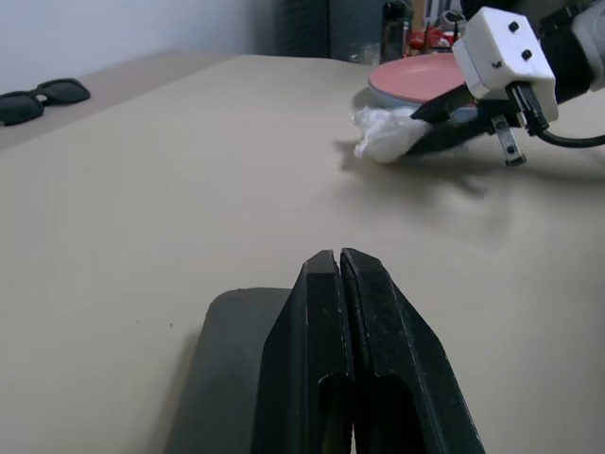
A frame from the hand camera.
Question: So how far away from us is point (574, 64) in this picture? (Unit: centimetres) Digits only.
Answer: 24.2

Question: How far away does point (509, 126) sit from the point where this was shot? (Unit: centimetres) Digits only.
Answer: 25.8

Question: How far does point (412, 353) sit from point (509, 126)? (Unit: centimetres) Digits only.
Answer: 25.1

